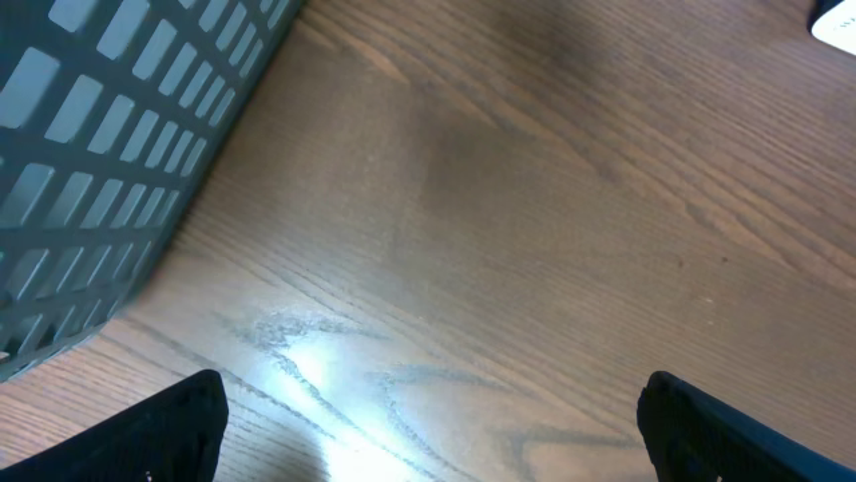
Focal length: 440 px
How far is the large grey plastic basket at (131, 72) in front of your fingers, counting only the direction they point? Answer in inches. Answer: Something like 4.7 in.
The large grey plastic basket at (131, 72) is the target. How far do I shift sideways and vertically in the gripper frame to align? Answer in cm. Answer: It's 12.3 cm to the left and 5.7 cm up.
